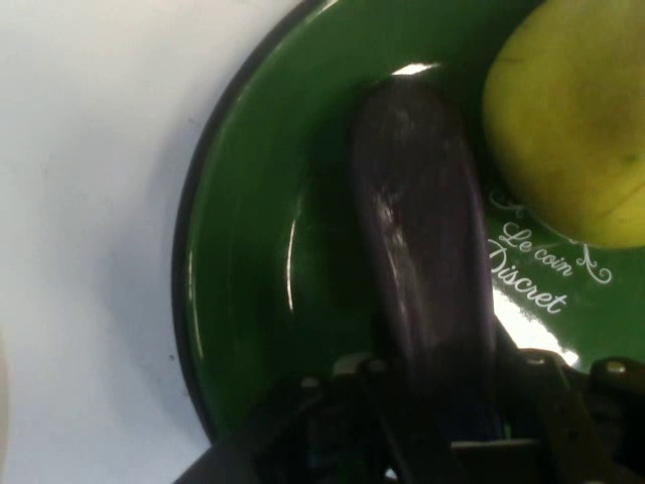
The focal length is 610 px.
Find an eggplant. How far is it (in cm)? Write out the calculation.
Pixel: (424, 252)
Endpoints: (374, 272), (487, 248)
Size in the image = sqrt((487 - 374)**2 + (272 - 248)**2) = 116 px
Real size ~ 3.0 cm
Distance = focal length * real size / size in the image = 610 * 3.0 / 116 = 15.8 cm
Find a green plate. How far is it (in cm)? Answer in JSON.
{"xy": [252, 252], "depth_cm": 20.1}
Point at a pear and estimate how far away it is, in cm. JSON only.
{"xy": [574, 110], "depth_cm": 16.2}
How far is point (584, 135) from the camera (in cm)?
16.1
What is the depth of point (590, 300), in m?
0.220
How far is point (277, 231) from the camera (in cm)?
20.5
